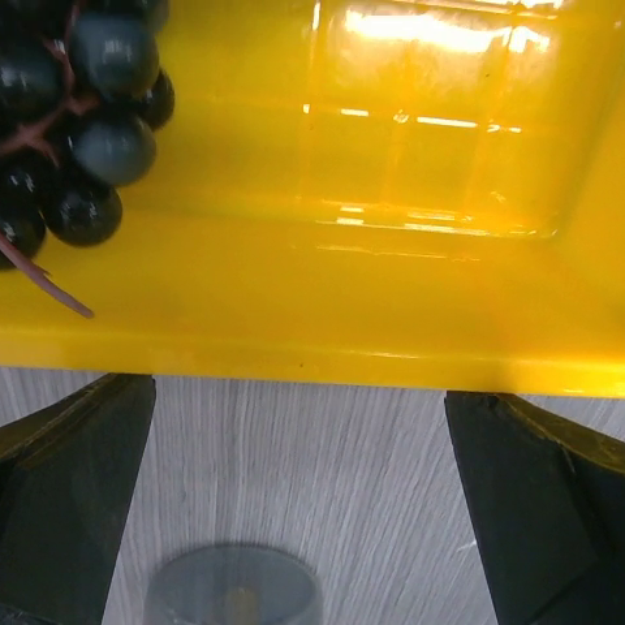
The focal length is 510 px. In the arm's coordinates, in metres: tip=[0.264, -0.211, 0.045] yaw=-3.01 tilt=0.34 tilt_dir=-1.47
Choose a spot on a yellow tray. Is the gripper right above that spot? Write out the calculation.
Yellow tray: pixel (445, 194)
Going straight down, the gripper lands at: (297, 321)
Error right in the picture: about 0.044 m
Error up in the picture: about 0.046 m
Picture right, in the arm's axes = (cos(yaw), sin(yaw)) = (cos(-3.01), sin(-3.01)) = (-0.991, -0.131)
Picture up, in the arm's axes = (-sin(yaw), cos(yaw)) = (0.131, -0.991)
Move = error right * picture right + error up * picture up = 0.044 * (-0.991, -0.131) + 0.046 * (0.131, -0.991) = (-0.038, -0.051) m
Goal = tip + move = (0.264, -0.211) + (-0.038, -0.051) = (0.226, -0.262) m
Distance to move = sqrt((-0.038)^2 + (-0.051)^2) = 0.064 m
Lined up (within 0.02 m)? 0.064 >= 0.02, so no
